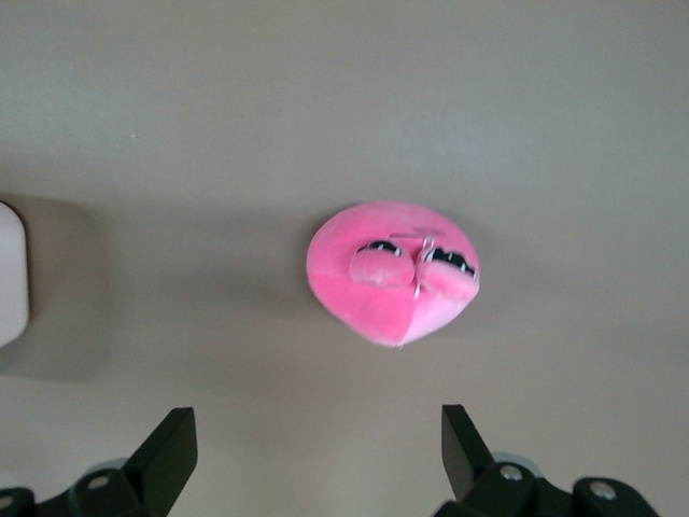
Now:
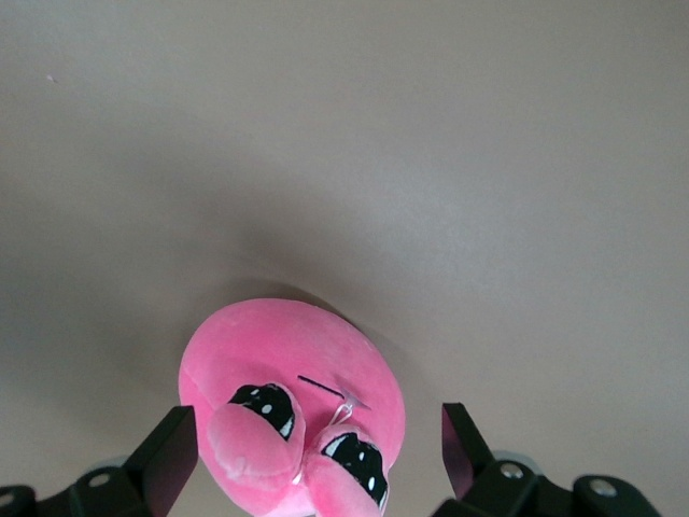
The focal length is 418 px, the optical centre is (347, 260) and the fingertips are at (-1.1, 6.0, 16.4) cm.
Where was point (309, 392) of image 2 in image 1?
[401, 241]
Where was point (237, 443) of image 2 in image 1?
[374, 263]
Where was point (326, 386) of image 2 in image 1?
[410, 233]
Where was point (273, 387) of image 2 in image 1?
[378, 240]
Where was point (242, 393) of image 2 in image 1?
[362, 247]
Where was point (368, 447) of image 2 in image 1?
[452, 253]
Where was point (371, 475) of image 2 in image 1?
[462, 263]
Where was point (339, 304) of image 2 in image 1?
[394, 200]
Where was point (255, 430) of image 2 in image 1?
[380, 255]
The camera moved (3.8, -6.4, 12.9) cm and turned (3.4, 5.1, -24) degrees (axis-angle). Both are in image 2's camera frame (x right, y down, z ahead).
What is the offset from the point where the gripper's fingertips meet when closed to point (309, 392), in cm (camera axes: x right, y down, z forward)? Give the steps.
Same point in image 1: (401, 241)
Lens distortion: small
With the camera's turn undone = (401, 241) rotated by (-3.4, -5.1, 24) degrees = (363, 281)
Shift in y = 281 - 392 = -111 px
Pixels from centre = 281 - 260 = 21 px
Depth = (focal length * move down - pixels from centre * move ahead) / shift = (418 * (-6.4) - 21 * 12.9) / (-111) = (-2675.2 - 270.9) / (-111) = -2946.1 / (-111) = 26.5 cm
Right of the camera = (x - centre x) * depth / focal length = (309 - 347) * 26.5 / 418 = -2.4 cm
Down from the camera = (y - centre y) * depth / focal length = (392 - 260) * 26.5 / 418 = 8.4 cm
From the fingertips = (right, down, depth) - fingertips = (-2.4, 8.4, 26.5) - (-1.1, 6.0, 16.4) = (-1.3, 2.4, 10.1) cm
Between the fingers? no
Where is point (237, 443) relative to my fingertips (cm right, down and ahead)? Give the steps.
Same point in image 1: (374, 263)
Lens distortion: small
With the camera's turn undone = (374, 263) rotated by (-3.4, -5.1, 24) degrees = (329, 290)
Shift in y = 290 - 443 = -153 px
Pixels from centre = 290 - 260 = 30 px
Depth = (focal length * move down - pixels from centre * move ahead) / shift = (418 * (-6.4) - 30 * 12.9) / (-153) = (-2675.2 - 387) / (-153) = -3062.2 / (-153) = 20.0 cm
Right of the camera = (x - centre x) * depth / focal length = (237 - 347) * 20.0 / 418 = -5.3 cm
Down from the camera = (y - centre y) * depth / focal length = (443 - 260) * 20.0 / 418 = 8.8 cm
From the fingertips = (right, down, depth) - fingertips = (-5.3, 8.8, 20.0) - (-1.1, 6.0, 16.4) = (-4.2, 2.8, 3.6) cm
Between the fingers? no
